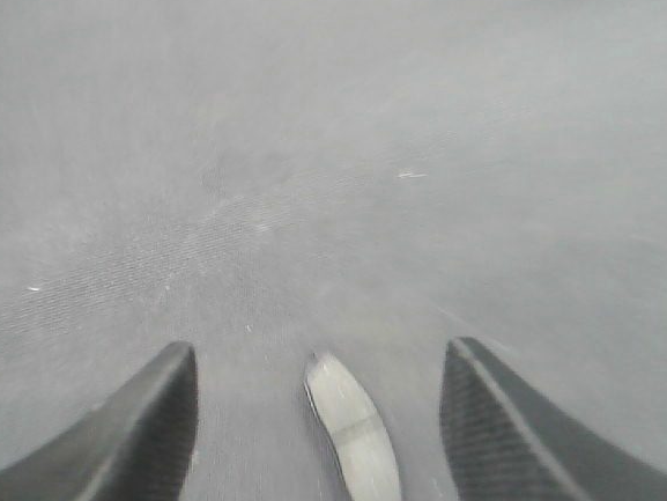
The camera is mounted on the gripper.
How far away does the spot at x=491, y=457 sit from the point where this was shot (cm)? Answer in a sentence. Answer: The camera is separated from the spot at x=491, y=457 by 9.7 centimeters.
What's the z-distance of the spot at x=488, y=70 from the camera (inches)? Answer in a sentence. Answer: The spot at x=488, y=70 lies at roughly 20.8 inches from the camera.
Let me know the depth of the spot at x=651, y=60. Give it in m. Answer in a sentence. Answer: The range from the camera to the spot at x=651, y=60 is 0.547 meters.
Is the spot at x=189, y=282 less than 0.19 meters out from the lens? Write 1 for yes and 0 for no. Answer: 0
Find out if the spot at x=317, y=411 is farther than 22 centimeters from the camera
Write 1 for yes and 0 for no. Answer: 1
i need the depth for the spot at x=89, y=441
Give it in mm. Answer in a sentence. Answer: From where the picture was taken, the spot at x=89, y=441 is about 78 millimeters away.
